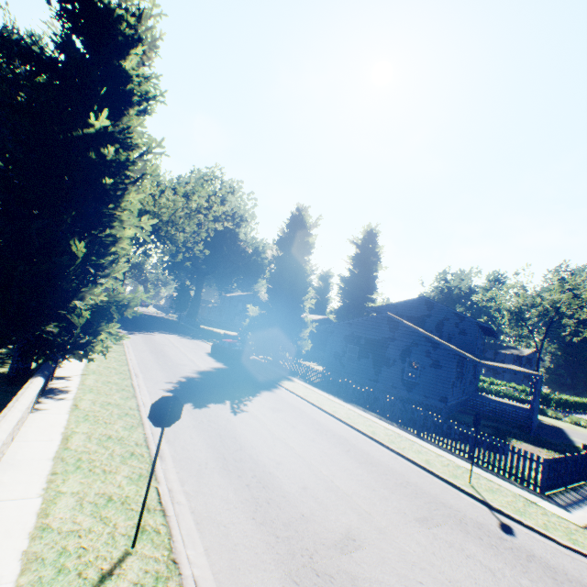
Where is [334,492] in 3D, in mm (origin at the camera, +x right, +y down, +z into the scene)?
(1065, 5180, 7656)

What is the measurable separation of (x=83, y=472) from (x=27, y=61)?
1375 cm

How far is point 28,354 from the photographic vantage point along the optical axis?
30.8 ft

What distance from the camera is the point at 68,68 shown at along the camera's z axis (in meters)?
10.6

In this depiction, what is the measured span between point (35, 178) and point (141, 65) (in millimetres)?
7159

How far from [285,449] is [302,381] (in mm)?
12894

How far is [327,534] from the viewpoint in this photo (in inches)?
236

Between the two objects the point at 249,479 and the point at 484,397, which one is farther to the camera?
the point at 484,397

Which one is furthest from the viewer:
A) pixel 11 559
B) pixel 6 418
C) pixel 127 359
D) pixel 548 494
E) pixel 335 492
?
pixel 127 359

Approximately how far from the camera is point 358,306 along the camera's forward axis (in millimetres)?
52812

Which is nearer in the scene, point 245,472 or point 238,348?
point 245,472

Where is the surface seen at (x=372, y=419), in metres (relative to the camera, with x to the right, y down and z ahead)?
(4.19, 6.65, 15.48)

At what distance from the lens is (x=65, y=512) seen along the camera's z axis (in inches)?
195

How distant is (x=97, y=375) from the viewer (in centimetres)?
1279

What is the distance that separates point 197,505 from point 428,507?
609cm

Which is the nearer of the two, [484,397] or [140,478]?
[140,478]

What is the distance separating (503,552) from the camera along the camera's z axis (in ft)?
21.8

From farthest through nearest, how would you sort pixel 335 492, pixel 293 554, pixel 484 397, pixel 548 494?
pixel 484 397
pixel 548 494
pixel 335 492
pixel 293 554

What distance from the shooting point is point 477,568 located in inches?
234

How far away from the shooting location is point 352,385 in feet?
62.0

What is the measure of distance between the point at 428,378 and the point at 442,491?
43.2 ft

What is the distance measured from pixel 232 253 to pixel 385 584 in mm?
54814

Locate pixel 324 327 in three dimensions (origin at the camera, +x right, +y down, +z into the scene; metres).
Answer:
(2.86, 3.20, 27.30)
